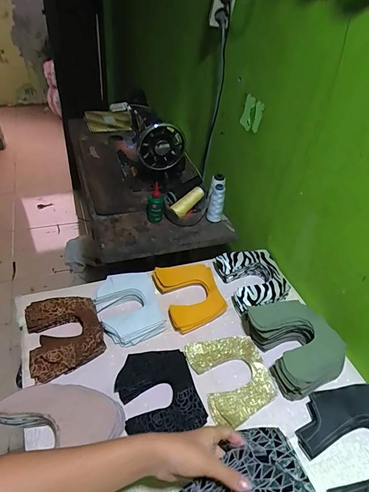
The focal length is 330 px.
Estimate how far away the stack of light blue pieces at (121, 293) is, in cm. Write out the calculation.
Edge pixels: (110, 275), (134, 345)
Real size ≈ 15.3 cm
Size in pixels = √((134 - 110)² + (345 - 275)²) = 74 px
Distance = focal length × real size / size in pixels = 330 × 15.3 / 74 = 68.2 cm
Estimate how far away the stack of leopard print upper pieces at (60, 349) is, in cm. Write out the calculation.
Edge pixels: (48, 298), (48, 382)
Real size ≈ 16.1 cm
Size in pixels = 382 - 298 = 84 px
Distance = focal length × real size / size in pixels = 330 × 16.1 / 84 = 63.3 cm
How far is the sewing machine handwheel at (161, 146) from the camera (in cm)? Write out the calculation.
Edge pixels: (161, 122), (161, 171)
Real size ≈ 13.6 cm
Size in pixels = 171 - 122 = 49 px
Distance = focal length × real size / size in pixels = 330 × 13.6 / 49 = 91.6 cm
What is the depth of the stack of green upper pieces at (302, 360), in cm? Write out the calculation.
Edge pixels: (250, 307), (303, 398)
Real size ≈ 20.3 cm
Size in pixels = √((303 - 250)² + (398 - 307)²) = 105 px
Distance = focal length × real size / size in pixels = 330 × 20.3 / 105 = 63.8 cm
